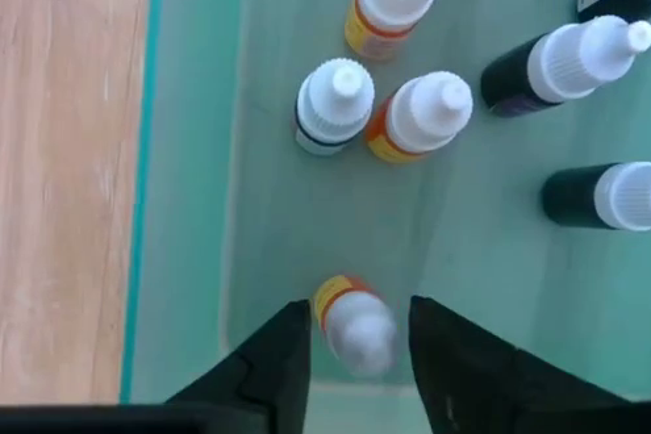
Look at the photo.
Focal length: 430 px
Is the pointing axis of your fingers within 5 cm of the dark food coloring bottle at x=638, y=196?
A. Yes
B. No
B.
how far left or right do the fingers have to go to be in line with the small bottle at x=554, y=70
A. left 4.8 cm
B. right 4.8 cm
B.
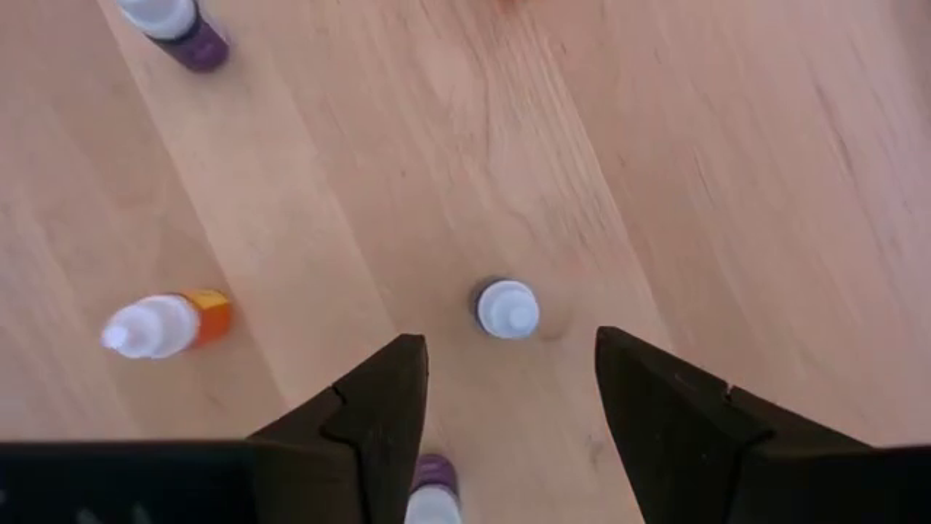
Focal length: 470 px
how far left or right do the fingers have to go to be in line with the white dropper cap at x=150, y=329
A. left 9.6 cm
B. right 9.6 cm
A.
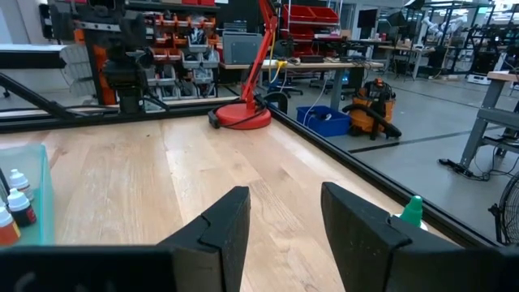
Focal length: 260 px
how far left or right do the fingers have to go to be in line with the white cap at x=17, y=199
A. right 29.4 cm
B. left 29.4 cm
B.
